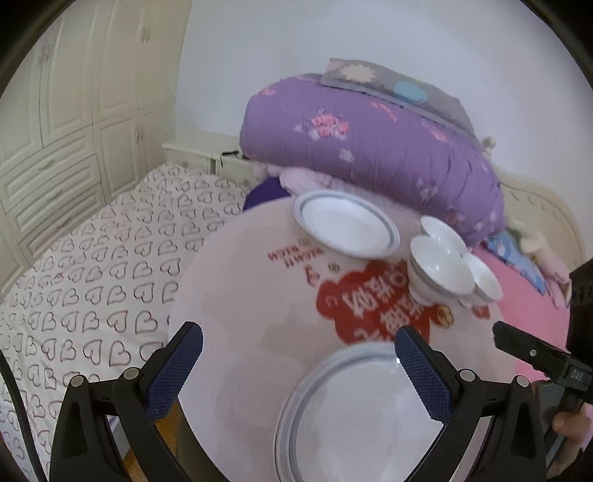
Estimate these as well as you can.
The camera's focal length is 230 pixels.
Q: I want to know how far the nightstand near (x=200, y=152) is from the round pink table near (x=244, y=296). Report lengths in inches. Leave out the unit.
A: 49.4
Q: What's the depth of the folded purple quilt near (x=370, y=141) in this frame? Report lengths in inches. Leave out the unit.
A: 24.5
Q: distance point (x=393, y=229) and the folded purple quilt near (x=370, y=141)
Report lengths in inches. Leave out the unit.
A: 13.5
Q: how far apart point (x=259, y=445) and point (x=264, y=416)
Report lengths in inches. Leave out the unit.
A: 1.1
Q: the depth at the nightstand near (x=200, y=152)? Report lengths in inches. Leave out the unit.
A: 47.6
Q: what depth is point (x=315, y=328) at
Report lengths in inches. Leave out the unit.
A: 10.1
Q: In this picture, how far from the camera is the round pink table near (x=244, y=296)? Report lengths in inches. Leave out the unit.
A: 10.5
